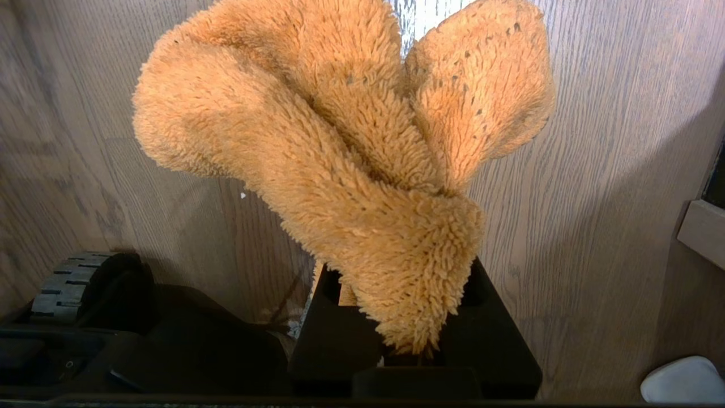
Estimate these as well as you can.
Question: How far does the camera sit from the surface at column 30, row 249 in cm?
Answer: 50 cm.

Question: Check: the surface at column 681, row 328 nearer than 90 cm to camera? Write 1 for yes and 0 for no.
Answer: 1

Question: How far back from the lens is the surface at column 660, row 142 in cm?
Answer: 45 cm.

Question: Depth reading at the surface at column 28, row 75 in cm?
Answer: 41 cm.

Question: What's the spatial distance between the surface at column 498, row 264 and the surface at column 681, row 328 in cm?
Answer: 35 cm.

